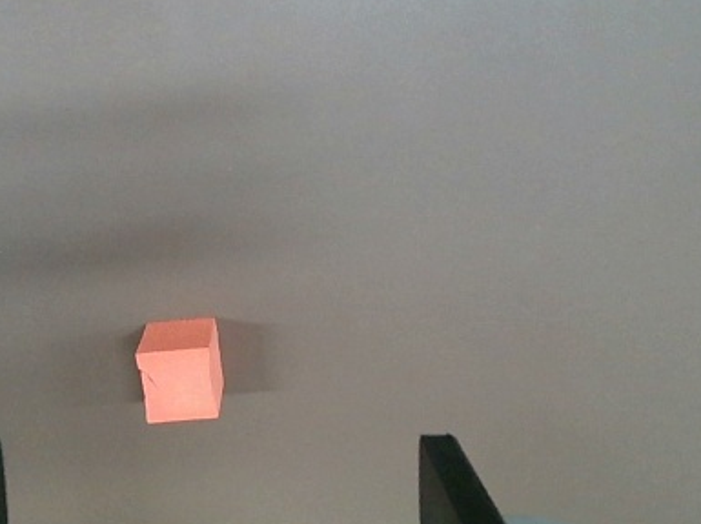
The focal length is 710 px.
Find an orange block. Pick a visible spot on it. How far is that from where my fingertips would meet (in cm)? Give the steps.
Where the fingertips would meet: pixel (213, 446), depth ≈ 16.4 cm
Orange block: pixel (179, 361), depth ≈ 55.9 cm
Forward = object depth - fingertip depth = 55.9 - 16.4 = 39.5 cm
Right of the fingertips ≈ -5.3 cm
Down from the fingertips ≈ 7.6 cm
Distance = sqrt(forward^2 + right^2 + down^2) = sqrt(39.5^2 + (-5.3)^2 + 7.6^2) = 40.6 cm
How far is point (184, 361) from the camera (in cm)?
55.9
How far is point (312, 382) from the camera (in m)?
0.627
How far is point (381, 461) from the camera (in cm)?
64.4
